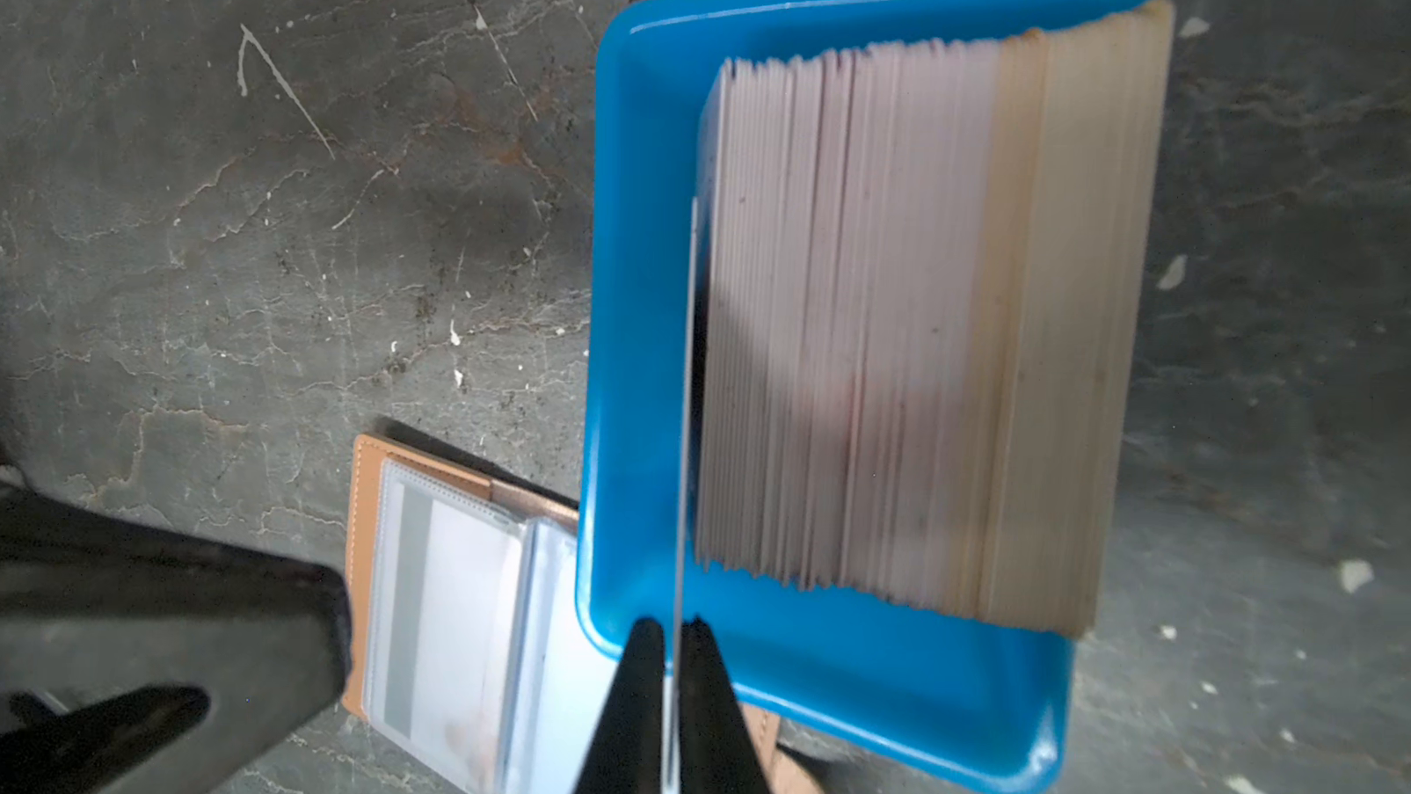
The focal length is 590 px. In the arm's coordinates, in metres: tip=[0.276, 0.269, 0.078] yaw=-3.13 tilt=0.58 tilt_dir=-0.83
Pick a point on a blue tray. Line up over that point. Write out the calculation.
Blue tray: at (946, 691)
Spot straight below the gripper: (785, 501)
Gap right in the image ≈ 0.040 m
Gap up in the image ≈ -0.020 m
Image right, in the arm's axes = (cos(yaw), sin(yaw)) = (cos(-3.13), sin(-3.13)) = (-1.000, -0.012)
Image up, in the arm's axes = (-sin(yaw), cos(yaw)) = (0.012, -1.000)
Move = gap right × image right + gap up × image up = 0.040 × (-1.000, -0.012) + (-0.020) × (0.012, -1.000) = (-0.040, 0.020) m
New position = tip + move = (0.276, 0.269) + (-0.040, 0.020) = (0.236, 0.289) m
Length of the move = √((-0.040)² + 0.020²) = 0.045 m
Lined up to begin with (within 0.02 m)? 0.045 ≥ 0.02, so no
